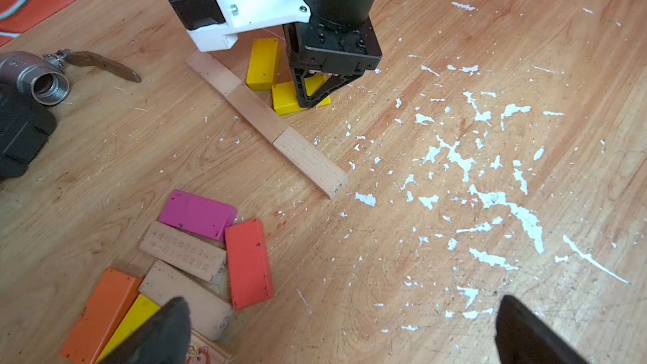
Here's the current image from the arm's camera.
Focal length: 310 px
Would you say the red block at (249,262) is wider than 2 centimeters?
yes
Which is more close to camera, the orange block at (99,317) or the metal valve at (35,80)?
The closer one is the orange block.
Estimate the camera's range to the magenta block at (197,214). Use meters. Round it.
Estimated at 0.27 meters.
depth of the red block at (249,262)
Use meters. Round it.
Close to 0.25 meters.
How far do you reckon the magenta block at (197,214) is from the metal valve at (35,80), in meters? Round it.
Close to 0.23 meters.
